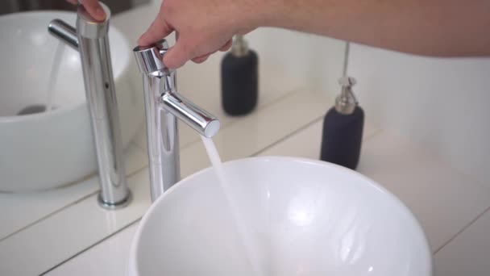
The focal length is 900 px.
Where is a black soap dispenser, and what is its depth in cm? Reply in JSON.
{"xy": [343, 128], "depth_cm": 146.6}
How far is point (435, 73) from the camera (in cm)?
148.7
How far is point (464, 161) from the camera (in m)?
1.51
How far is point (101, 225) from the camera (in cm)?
143.1
